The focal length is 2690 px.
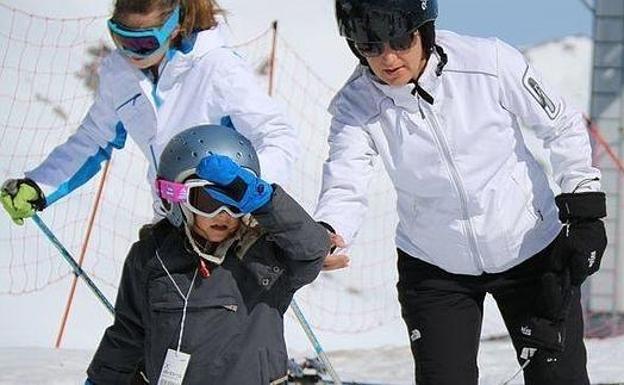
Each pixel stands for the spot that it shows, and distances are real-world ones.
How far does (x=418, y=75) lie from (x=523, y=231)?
25.0 inches

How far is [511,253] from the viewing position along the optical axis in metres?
8.00

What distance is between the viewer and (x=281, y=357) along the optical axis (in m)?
7.00

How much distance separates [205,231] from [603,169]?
498 inches

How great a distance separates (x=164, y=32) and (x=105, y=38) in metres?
17.2

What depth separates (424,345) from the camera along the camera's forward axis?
8032 mm

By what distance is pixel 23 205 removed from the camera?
345 inches

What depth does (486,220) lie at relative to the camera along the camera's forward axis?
7915mm

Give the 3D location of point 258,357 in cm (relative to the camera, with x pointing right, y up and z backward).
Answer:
(-14, -42, -688)

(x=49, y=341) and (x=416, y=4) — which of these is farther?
(x=49, y=341)

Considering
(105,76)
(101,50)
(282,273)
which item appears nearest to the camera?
(282,273)

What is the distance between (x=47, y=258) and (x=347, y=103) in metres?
12.4

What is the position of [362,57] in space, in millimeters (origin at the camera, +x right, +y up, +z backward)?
(145, 388, -7740)

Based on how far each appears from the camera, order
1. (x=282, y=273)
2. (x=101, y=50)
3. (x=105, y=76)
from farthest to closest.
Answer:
(x=101, y=50)
(x=105, y=76)
(x=282, y=273)

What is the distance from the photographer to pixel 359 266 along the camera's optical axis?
857 inches

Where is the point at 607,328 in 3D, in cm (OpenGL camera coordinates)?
(206, -95, -1878)

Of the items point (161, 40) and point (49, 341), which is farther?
point (49, 341)

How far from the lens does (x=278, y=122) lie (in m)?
8.27

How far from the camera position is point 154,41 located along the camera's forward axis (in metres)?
8.24

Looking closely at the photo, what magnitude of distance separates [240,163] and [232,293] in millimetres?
341

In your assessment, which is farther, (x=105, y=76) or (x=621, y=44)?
(x=621, y=44)

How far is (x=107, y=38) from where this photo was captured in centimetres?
2537

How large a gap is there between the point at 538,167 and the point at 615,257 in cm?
1118
